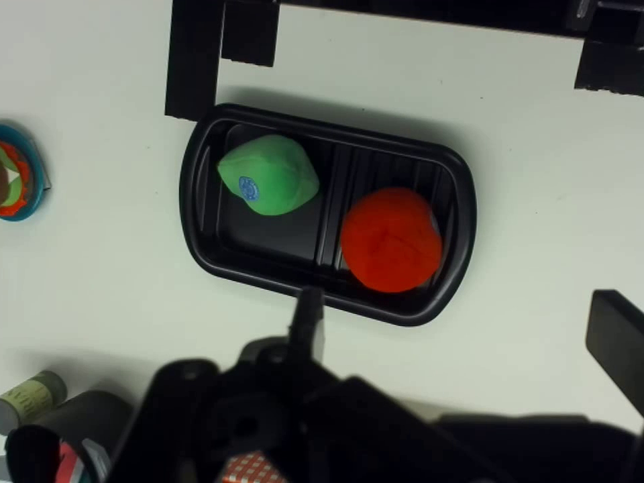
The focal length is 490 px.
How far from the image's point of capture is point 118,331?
0.539 metres

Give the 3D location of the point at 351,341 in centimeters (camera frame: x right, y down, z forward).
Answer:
(2.8, 9.4, 45.8)

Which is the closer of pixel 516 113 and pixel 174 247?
pixel 516 113

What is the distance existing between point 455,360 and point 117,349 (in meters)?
0.357

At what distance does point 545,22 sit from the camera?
0.348 metres

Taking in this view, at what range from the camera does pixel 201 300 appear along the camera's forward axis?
0.498 metres

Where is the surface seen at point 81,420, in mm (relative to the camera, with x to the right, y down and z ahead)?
(-232, 175, 497)

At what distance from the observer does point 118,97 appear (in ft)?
1.553

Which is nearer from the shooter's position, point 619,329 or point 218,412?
point 218,412

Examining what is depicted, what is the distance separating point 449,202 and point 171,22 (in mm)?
285

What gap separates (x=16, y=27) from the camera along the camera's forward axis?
48.9 centimetres

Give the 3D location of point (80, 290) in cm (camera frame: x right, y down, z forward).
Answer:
(-25.4, 5.2, 54.2)

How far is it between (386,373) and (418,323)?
73 mm

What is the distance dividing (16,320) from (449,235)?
493 mm

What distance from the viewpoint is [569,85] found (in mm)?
352

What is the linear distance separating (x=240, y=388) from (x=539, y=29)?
13.82 inches

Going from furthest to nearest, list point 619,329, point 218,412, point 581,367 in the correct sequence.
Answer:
point 581,367, point 619,329, point 218,412

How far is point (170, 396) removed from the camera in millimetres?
103

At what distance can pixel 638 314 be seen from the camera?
130 millimetres

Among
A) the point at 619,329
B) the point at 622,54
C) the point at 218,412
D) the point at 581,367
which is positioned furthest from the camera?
the point at 581,367

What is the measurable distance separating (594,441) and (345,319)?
370 mm

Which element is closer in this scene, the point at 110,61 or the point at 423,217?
the point at 423,217

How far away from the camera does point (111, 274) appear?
0.524 m
